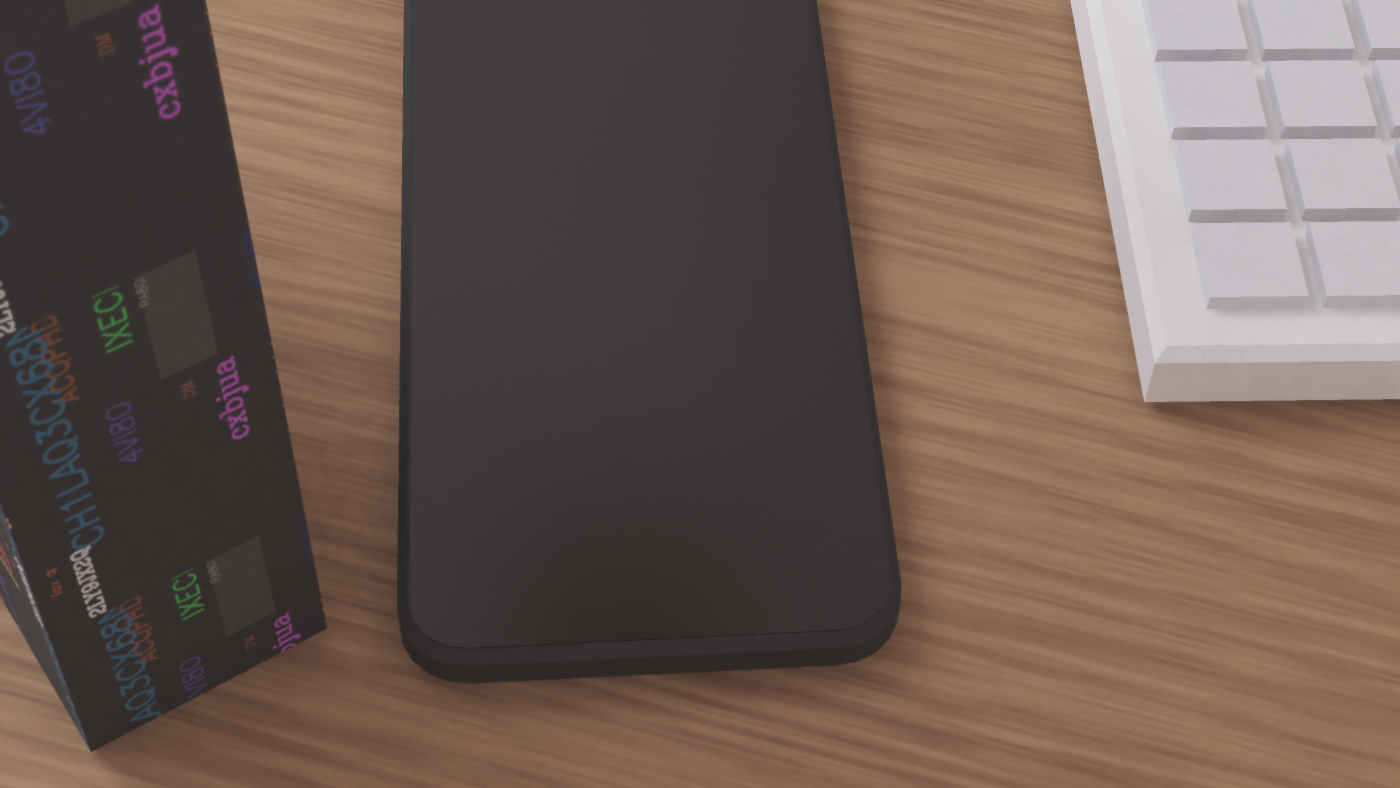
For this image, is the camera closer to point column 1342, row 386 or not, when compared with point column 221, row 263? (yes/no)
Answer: no
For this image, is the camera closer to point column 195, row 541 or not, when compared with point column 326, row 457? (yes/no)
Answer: yes
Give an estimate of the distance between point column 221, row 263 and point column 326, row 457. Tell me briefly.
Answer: Somewhere around 0.094 meters.
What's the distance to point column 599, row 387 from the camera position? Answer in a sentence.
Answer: Its depth is about 0.378 meters.
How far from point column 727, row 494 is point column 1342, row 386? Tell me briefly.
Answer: Close to 0.103 meters.
